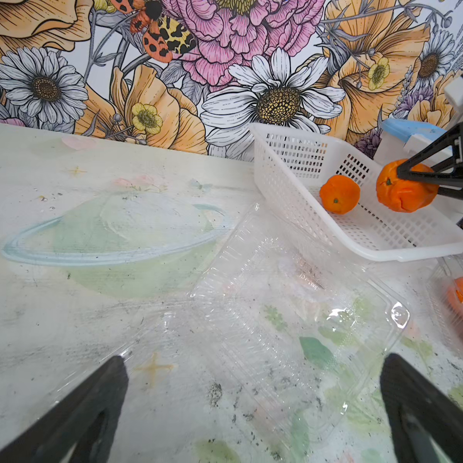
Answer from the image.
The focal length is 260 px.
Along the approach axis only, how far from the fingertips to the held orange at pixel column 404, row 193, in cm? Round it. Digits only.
26
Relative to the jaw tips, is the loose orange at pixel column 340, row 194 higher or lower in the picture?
higher
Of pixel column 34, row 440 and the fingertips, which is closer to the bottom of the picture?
pixel column 34, row 440
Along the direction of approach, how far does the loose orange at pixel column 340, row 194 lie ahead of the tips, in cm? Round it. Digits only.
41
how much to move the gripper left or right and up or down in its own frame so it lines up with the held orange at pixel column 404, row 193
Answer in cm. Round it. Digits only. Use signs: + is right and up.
+19, -3
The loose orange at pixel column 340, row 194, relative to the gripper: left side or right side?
right
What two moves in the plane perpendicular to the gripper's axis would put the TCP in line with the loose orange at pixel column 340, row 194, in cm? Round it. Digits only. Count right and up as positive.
+16, -9
